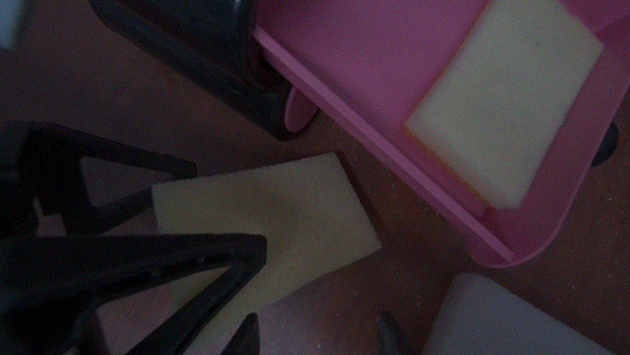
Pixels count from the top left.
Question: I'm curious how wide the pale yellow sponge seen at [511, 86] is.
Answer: Approximately 7.1 cm

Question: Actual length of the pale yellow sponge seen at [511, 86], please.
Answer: Approximately 11.7 cm

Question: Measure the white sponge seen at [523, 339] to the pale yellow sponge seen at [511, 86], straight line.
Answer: Approximately 12.9 cm

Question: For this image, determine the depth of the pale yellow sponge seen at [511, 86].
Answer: Approximately 14.3 cm

